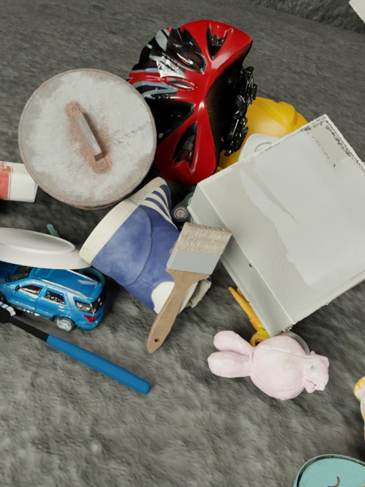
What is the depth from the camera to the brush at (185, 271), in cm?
54.9
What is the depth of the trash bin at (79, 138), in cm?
67.2
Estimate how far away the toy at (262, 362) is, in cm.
57.4
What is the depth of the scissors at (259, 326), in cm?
65.7
